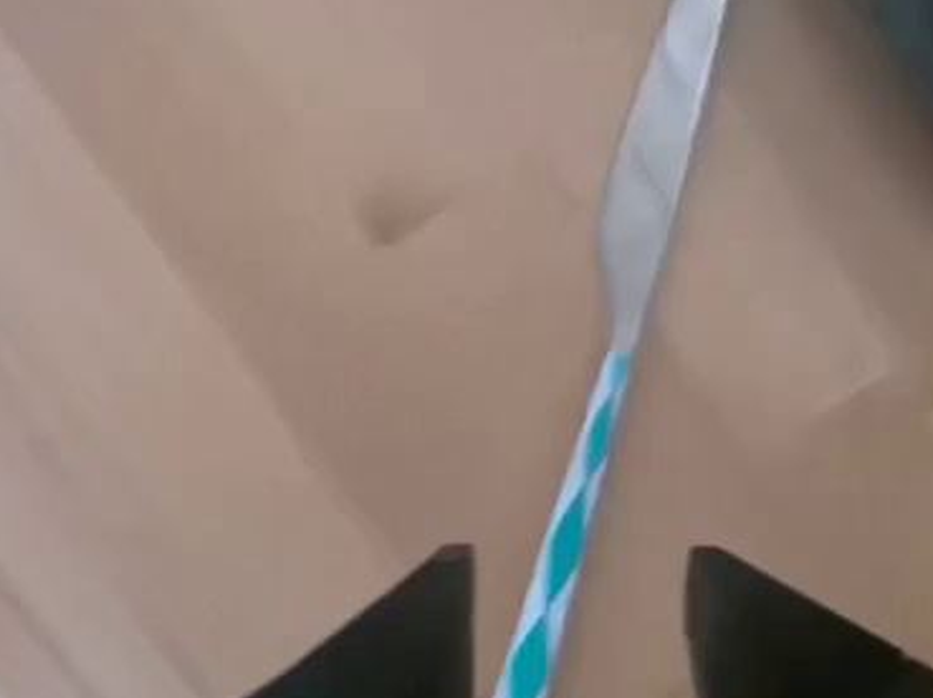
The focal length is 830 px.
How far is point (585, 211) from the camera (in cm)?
20.6
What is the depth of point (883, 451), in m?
0.214
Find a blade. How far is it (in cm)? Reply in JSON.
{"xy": [661, 130], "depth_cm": 20.3}
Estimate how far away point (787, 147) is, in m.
0.203
